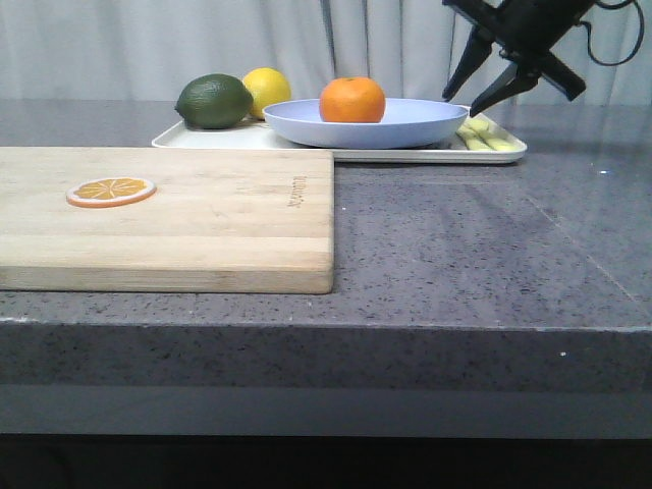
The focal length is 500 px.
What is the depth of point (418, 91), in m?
0.817
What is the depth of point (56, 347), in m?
0.249
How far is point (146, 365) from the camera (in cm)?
25.3
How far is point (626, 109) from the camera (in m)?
0.822
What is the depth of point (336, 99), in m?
0.531
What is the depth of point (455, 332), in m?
0.243
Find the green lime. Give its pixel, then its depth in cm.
(216, 101), 58.5 cm
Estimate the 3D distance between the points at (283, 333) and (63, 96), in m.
0.777
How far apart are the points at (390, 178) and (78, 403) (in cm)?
32.5
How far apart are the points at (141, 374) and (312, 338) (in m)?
0.090
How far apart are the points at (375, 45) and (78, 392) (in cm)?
68.0
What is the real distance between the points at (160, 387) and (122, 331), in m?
0.055
